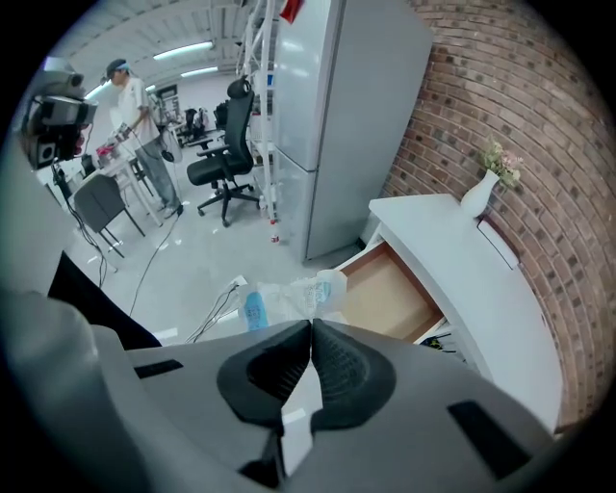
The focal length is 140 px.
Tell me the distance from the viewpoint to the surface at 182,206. The estimated depth of the surface at 182,206 from the camera is 54.0 inches.
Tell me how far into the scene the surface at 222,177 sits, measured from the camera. Measured from the camera, the surface at 222,177 is 41.8 inches away.
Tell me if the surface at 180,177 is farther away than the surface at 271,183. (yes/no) yes
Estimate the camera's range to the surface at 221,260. The surface at 221,260 sits 41.7 inches from the camera.
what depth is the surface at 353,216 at Looking through the camera, the surface at 353,216 is about 38.6 inches away.
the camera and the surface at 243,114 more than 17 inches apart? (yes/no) yes
